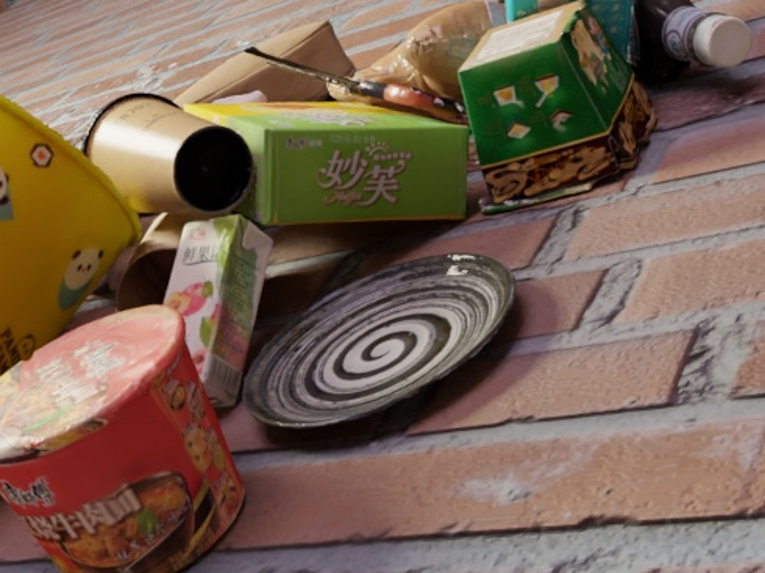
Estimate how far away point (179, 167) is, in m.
1.171
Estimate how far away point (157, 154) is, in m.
0.963
